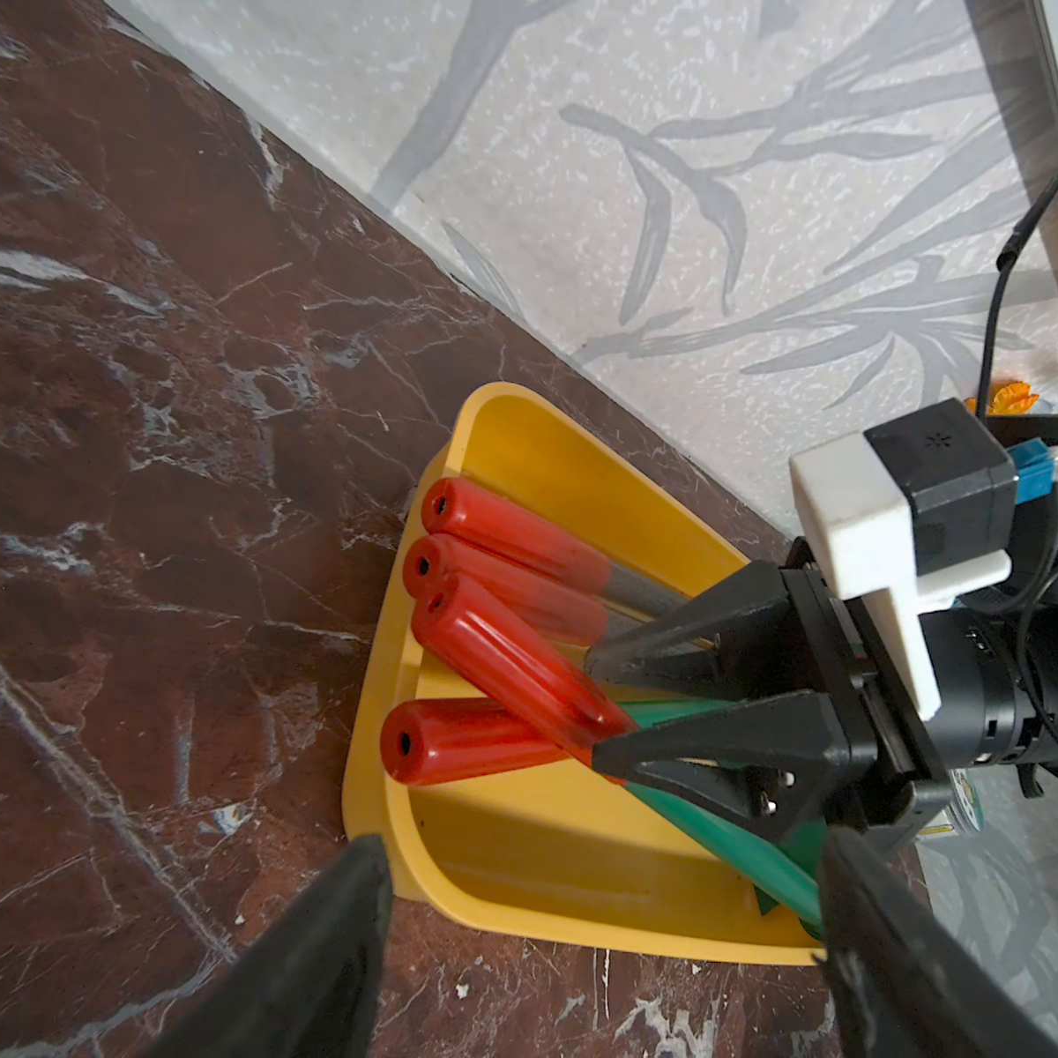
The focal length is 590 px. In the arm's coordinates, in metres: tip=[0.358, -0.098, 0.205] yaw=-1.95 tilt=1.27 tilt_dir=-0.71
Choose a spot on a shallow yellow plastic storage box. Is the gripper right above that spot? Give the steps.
Shallow yellow plastic storage box: pixel (534, 853)
Where the gripper would land: (191, 944)
Error right in the image ≈ 0.146 m
Error up in the image ≈ 0.045 m
Image right, in the arm's axes = (cos(yaw), sin(yaw)) = (cos(-1.95), sin(-1.95)) = (-0.370, -0.929)
Image up, in the arm's axes = (-sin(yaw), cos(yaw)) = (0.929, -0.370)
Move = error right × image right + error up × image up = 0.146 × (-0.370, -0.929) + 0.045 × (0.929, -0.370) = (-0.012, -0.152) m
Goal = tip + move = (0.358, -0.098) + (-0.012, -0.152) = (0.346, -0.250) m
Distance to move = √((-0.012)² + (-0.152)²) = 0.152 m
Lined up (within 0.02 m)? 0.152 ≥ 0.02, so no
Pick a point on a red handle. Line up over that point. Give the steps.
Red handle: pixel (446, 740)
Where the gripper would land: (191, 944)
Error right in the image ≈ 0.024 m
Error up in the image ≈ 0.047 m
Image right, in the arm's axes = (cos(yaw), sin(yaw)) = (cos(-1.95), sin(-1.95)) = (-0.370, -0.929)
Image up, in the arm's axes = (-sin(yaw), cos(yaw)) = (0.929, -0.370)
Move = error right × image right + error up × image up = 0.024 × (-0.370, -0.929) + 0.047 × (0.929, -0.370) = (0.035, -0.040) m
Goal = tip + move = (0.358, -0.098) + (0.035, -0.040) = (0.393, -0.138) m
Distance to move = √(0.035² + (-0.040)²) = 0.053 m
Lined up before the move (within 0.02 m)? 0.053 ≥ 0.02, so no
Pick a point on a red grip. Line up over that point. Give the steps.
Red grip: pixel (464, 512)
Where the gripper would land: (191, 944)
Error right in the image ≈ 0.017 m
Error up in the image ≈ 0.131 m
Image right, in the arm's axes = (cos(yaw), sin(yaw)) = (cos(-1.95), sin(-1.95)) = (-0.370, -0.929)
Image up, in the arm's axes = (-sin(yaw), cos(yaw)) = (0.929, -0.370)
Move = error right × image right + error up × image up = 0.017 × (-0.370, -0.929) + 0.131 × (0.929, -0.370) = (0.115, -0.064) m
Goal = tip + move = (0.358, -0.098) + (0.115, -0.064) = (0.473, -0.162) m
Distance to move = √(0.115² + (-0.064)²) = 0.132 m
Lined up before the move (within 0.02 m)? 0.132 ≥ 0.02, so no
